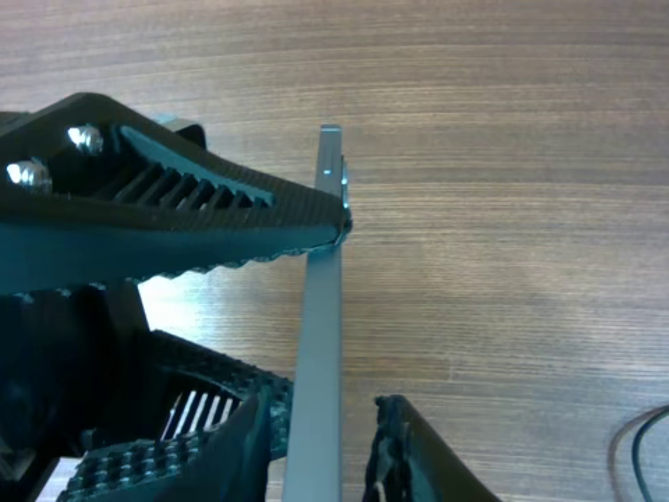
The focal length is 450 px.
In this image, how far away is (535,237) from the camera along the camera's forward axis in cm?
36.1

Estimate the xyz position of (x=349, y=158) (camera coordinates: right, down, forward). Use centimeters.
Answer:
(1.2, -8.0, 39.2)

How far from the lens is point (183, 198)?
0.351 ft

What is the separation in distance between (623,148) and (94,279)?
418 mm

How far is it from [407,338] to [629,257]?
184 millimetres

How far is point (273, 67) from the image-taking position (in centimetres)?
42.2

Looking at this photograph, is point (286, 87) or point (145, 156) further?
point (286, 87)

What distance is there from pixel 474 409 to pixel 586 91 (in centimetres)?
28.6

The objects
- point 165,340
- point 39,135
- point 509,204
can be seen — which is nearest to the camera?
point 39,135

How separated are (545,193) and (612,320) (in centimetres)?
11.0

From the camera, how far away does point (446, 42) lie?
0.415 meters

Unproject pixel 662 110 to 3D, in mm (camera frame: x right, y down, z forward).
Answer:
(278, -119, 383)

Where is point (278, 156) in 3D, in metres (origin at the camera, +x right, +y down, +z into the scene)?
(-0.050, -0.083, 0.396)

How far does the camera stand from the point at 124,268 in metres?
0.087

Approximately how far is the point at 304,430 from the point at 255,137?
35.5cm

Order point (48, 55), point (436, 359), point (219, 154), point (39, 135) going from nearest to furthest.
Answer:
point (39, 135) → point (436, 359) → point (219, 154) → point (48, 55)

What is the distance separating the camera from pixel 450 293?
0.354 m

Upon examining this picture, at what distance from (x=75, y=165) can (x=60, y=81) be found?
420mm

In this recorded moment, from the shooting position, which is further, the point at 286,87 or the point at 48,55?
the point at 48,55

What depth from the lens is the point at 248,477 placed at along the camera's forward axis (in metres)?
0.075

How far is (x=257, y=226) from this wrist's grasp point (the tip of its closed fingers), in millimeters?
42

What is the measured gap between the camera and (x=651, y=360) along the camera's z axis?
33.2 centimetres

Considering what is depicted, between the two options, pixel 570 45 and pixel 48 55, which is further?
pixel 48 55

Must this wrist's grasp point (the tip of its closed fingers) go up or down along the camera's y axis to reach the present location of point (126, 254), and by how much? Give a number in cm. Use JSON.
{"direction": "up", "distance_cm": 3.4}

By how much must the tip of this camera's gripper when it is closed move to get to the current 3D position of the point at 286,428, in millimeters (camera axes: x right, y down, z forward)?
(-13, 21, 46)

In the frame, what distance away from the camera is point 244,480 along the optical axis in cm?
7.2

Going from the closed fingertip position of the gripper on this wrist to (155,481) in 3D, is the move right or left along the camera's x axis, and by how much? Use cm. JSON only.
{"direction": "left", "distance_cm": 4.9}
